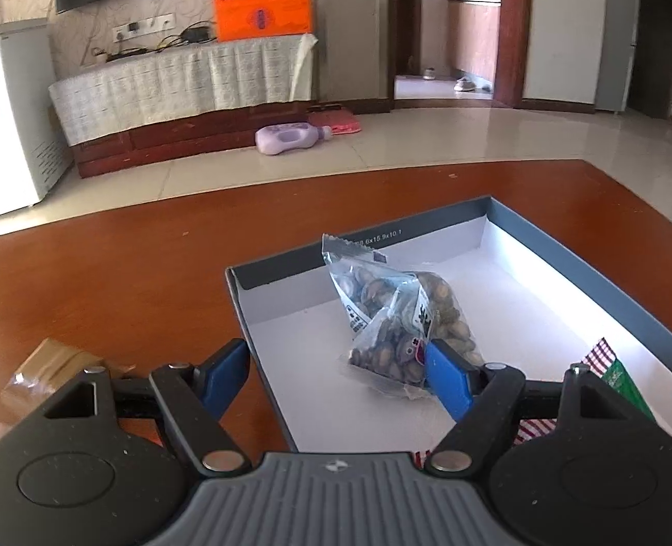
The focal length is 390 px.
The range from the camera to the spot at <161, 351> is 20 cm.
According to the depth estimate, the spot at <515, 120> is 212 cm from the camera.
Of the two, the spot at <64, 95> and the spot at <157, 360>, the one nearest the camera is the spot at <157, 360>.
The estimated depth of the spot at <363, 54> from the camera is 192 cm.
